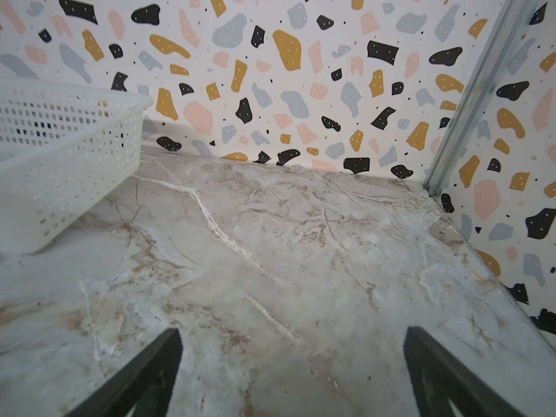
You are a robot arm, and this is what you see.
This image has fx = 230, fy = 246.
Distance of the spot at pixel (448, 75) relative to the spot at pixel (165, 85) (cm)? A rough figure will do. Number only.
51
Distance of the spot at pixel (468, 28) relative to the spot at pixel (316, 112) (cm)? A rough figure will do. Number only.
27
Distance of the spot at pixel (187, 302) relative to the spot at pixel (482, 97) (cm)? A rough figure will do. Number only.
53
